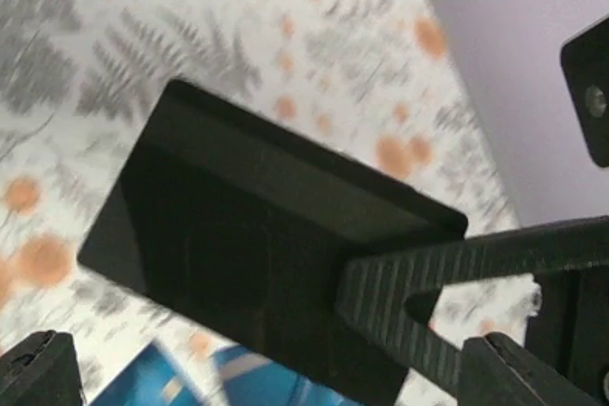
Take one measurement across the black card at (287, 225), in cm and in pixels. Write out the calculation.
True size: about 5.2 cm
Endpoints: (231, 339), (325, 149)
Apparent size = sqrt((325 - 231)^2 + (339 - 149)^2) = 212 px
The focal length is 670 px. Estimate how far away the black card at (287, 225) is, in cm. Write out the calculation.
Depth = focal length * true size / apparent size = 670 * 5.2 / 212 = 16.4 cm
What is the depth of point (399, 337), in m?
0.16
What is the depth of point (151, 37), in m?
0.47
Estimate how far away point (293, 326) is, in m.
0.16
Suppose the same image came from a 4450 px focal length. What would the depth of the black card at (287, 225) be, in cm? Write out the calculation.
Depth = focal length * true size / apparent size = 4450 * 5.2 / 212 = 109.2 cm
